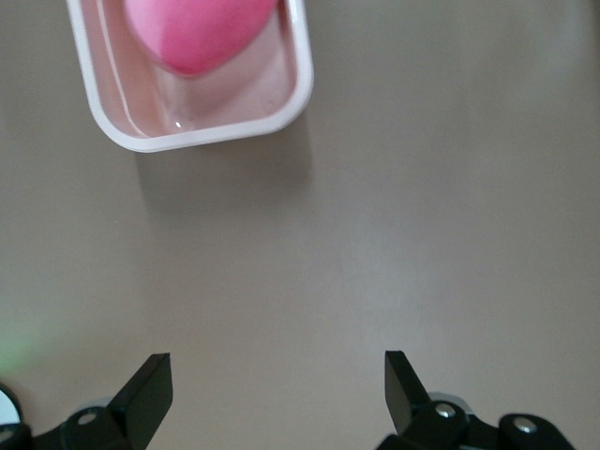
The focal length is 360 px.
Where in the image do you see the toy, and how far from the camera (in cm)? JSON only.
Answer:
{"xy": [197, 38], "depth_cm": 38.8}

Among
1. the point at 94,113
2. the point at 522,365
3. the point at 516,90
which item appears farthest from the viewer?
the point at 522,365

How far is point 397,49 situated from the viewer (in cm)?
49.5

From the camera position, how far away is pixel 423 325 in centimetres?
52.7

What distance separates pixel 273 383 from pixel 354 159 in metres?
0.355

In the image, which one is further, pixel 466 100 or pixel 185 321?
pixel 185 321

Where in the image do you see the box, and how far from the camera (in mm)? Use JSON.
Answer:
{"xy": [187, 137], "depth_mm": 372}

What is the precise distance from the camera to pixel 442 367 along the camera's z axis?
0.531 metres

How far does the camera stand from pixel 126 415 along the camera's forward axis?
113mm

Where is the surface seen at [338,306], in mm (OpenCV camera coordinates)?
(54, 117, 532)

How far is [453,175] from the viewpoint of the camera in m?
0.506

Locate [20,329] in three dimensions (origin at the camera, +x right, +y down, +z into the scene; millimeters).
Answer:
(-441, 161, 562)

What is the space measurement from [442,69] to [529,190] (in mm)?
207

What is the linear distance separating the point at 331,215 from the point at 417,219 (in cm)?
12.2

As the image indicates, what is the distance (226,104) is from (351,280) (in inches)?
12.11

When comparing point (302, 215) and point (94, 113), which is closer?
point (94, 113)

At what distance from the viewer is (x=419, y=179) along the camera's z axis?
50.9cm

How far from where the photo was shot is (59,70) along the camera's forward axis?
0.521m

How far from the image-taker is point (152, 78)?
1.625ft
